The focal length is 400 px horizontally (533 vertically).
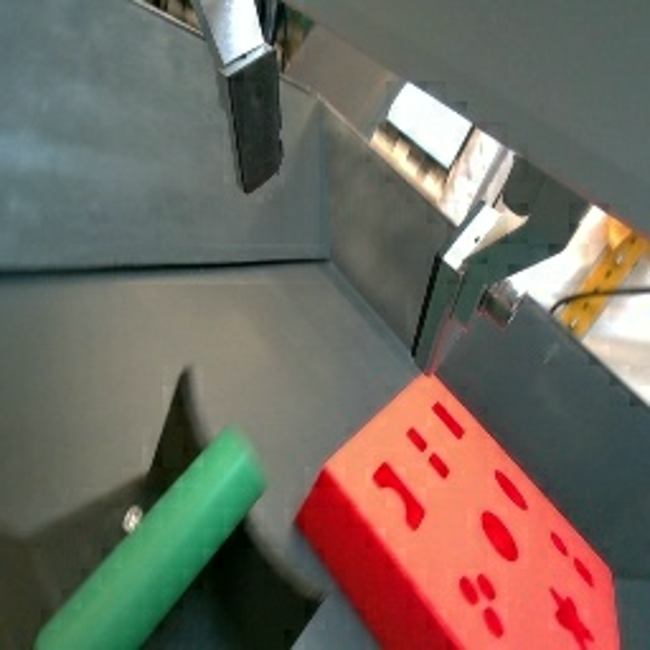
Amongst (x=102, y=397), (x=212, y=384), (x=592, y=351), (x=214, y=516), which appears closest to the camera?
(x=214, y=516)

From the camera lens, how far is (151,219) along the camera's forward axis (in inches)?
15.58

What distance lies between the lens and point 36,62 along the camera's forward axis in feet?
1.07

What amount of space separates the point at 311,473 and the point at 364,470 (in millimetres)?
61

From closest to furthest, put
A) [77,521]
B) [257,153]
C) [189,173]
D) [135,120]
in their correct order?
[257,153] → [77,521] → [135,120] → [189,173]

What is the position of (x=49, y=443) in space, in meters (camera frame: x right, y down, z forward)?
(-0.165, 0.054, 0.241)

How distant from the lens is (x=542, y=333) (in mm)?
513

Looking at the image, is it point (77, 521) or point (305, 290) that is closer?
point (77, 521)

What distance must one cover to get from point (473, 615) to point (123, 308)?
0.33 meters

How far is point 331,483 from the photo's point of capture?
0.28 meters

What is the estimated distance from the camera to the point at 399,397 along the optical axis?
38.5 centimetres

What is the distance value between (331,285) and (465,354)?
206mm

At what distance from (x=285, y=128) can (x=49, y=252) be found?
359mm

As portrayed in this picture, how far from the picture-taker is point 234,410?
33.8 centimetres

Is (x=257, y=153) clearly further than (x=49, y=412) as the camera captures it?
No

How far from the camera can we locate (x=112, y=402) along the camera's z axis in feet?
0.92

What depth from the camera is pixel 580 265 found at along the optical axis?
55.1cm

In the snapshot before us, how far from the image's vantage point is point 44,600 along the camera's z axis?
0.611 feet

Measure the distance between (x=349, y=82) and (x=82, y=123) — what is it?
79.1 centimetres

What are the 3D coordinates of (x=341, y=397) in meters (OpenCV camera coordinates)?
(0.026, 0.059, 0.429)

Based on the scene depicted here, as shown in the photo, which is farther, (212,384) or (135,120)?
(135,120)

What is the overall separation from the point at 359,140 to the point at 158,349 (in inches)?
17.01

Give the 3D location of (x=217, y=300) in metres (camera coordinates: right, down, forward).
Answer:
(-0.108, -0.019, 0.424)
